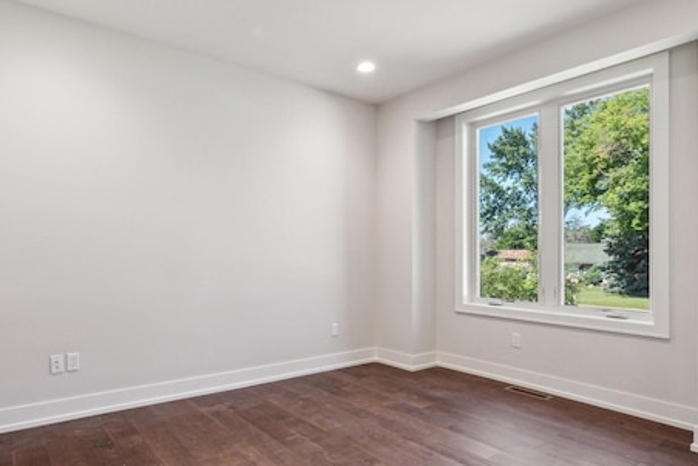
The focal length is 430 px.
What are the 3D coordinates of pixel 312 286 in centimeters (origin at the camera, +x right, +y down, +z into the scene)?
(-38, 54, 424)

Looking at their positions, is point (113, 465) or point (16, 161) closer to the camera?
point (113, 465)

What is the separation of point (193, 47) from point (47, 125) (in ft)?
4.21

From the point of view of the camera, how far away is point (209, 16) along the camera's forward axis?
119 inches

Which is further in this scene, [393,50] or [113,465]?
[393,50]

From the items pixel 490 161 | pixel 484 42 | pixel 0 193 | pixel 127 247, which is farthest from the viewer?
pixel 490 161

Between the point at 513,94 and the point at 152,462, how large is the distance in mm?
3941

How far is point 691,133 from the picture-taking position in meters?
3.20

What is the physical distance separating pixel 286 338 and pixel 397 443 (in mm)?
1673

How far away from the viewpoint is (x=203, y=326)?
3.42 meters

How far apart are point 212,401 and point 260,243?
1422 mm

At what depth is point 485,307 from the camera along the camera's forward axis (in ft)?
14.0

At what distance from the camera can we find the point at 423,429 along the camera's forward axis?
112 inches

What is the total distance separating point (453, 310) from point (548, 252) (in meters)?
1.09

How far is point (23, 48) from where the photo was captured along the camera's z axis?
8.89 ft

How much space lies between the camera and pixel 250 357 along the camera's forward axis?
12.2 ft

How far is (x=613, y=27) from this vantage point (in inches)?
129

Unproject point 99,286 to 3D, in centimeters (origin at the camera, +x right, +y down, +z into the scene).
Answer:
(-180, 39, 290)

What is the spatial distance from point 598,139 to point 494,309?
5.33ft

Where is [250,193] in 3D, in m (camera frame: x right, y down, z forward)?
(-0.89, -0.34, 3.82)

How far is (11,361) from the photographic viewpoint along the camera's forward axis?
2.51m

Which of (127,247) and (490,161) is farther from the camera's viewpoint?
(490,161)

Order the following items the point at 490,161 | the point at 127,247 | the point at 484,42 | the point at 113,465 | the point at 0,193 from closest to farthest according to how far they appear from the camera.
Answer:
the point at 113,465, the point at 0,193, the point at 127,247, the point at 484,42, the point at 490,161
